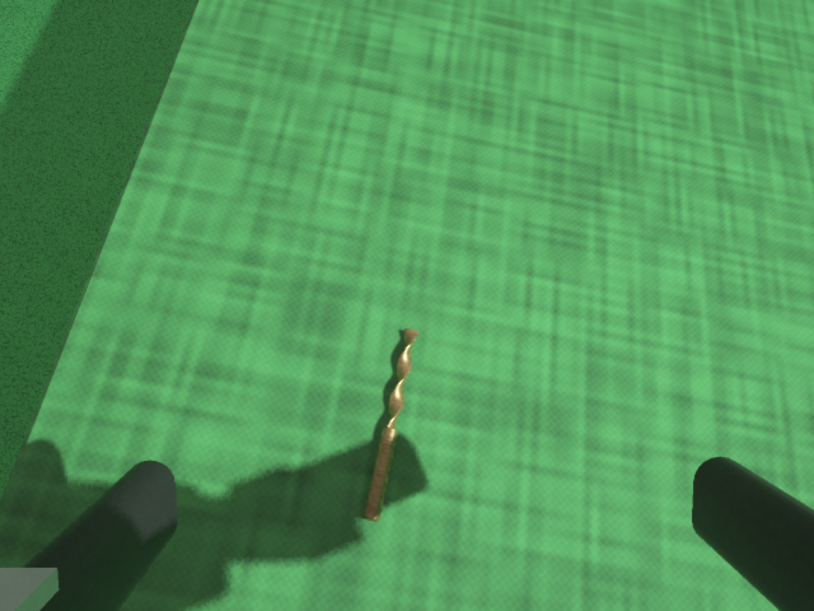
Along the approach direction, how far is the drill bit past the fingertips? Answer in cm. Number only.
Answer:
6.5
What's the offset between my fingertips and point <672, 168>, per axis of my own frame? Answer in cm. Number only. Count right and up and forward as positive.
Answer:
11.4, 8.5, 14.2
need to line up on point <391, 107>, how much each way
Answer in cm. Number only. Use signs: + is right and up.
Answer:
-0.7, 10.9
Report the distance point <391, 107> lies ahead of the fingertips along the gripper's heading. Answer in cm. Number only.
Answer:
13.5
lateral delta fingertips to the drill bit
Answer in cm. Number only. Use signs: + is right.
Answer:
-0.8
